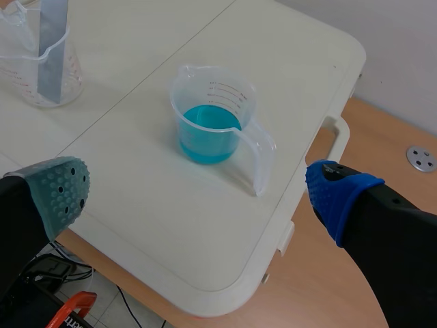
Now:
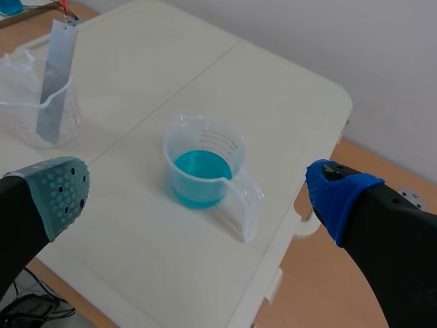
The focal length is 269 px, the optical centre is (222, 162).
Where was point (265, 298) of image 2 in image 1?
[277, 250]
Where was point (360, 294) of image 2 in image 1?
hidden
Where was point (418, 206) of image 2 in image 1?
[429, 164]
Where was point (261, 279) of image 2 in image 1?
[273, 231]
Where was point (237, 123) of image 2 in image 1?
[245, 78]
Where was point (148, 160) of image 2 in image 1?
[154, 117]
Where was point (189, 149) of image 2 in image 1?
[196, 104]
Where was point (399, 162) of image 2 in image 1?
[411, 121]
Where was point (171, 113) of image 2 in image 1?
[176, 69]
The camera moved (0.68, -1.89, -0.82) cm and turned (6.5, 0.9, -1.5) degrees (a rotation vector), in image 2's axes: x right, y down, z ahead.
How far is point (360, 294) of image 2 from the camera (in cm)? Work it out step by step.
In image 1: hidden, so can't triangulate
Depth ~ 52.5 cm
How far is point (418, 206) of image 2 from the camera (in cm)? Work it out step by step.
In image 1: (429, 164)
Lens distortion: small
Corrected for the turn = (429, 164) rotated by (-6.5, -0.9, 1.5) degrees = (424, 200)
Parallax in x = 424 - 418 = 6 px, too small to triangulate
Depth ~ 68.9 cm
